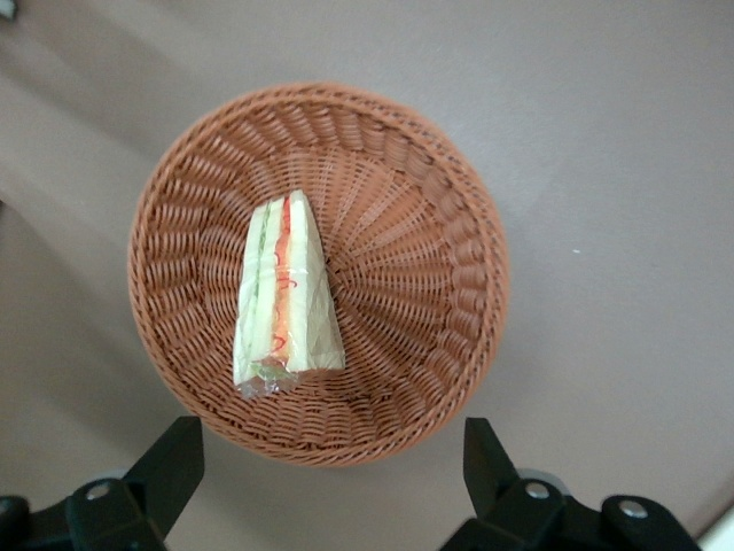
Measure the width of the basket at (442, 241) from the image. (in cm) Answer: 29.1 cm
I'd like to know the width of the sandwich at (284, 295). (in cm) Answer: 6.5 cm
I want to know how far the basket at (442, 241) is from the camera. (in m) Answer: 0.358 m
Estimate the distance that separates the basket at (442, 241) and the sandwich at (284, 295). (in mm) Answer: 137 mm
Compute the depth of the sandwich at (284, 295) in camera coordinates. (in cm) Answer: 29.5 cm
